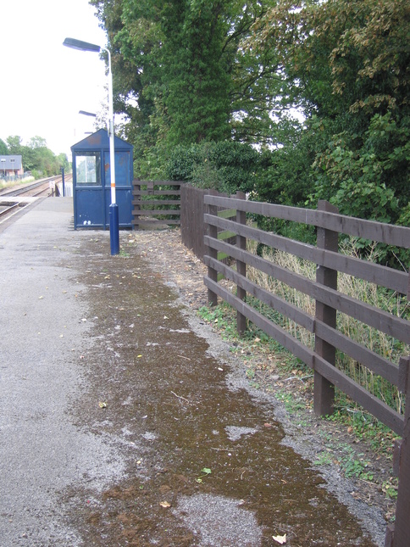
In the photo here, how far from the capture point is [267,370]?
17.7 ft

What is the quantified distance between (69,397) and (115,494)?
162 cm

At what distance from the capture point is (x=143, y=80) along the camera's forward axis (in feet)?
105

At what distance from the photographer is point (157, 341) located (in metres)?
6.40

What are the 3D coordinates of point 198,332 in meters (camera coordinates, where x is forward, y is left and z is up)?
(6.77, 0.07, -0.69)

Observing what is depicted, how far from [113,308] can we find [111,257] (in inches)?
184

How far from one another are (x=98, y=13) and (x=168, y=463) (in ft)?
121

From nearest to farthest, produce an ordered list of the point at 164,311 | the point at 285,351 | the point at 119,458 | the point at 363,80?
the point at 119,458 < the point at 285,351 < the point at 164,311 < the point at 363,80

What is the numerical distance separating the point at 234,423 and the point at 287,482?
0.89 m

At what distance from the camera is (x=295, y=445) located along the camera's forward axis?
3.96 m

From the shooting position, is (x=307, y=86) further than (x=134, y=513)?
Yes

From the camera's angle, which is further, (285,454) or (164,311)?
(164,311)

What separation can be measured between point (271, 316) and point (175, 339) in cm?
111

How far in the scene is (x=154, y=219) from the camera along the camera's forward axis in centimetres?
2019

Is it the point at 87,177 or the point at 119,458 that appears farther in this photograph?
the point at 87,177

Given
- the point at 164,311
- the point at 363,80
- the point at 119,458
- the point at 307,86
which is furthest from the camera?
the point at 307,86

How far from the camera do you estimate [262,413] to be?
451 centimetres

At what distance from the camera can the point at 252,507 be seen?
3.22m

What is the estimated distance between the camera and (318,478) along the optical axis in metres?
3.51

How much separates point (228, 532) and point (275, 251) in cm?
685

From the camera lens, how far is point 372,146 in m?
11.0

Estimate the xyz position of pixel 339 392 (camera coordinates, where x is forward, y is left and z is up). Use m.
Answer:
(4.63, -1.08, -0.96)

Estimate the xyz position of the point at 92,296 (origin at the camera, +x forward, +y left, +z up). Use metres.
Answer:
(8.66, 1.69, -0.35)
